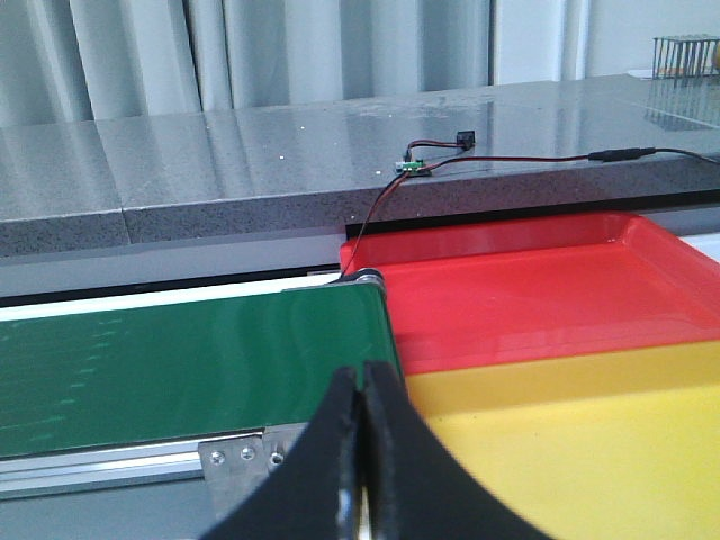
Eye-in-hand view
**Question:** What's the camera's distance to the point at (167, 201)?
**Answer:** 56.7 cm

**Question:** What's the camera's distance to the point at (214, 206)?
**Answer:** 55.9 cm

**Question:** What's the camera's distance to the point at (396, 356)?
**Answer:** 33.7 cm

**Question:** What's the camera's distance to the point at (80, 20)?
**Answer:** 112.3 cm

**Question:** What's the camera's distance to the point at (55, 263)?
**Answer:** 58.5 cm

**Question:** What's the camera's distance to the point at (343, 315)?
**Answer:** 38.2 cm

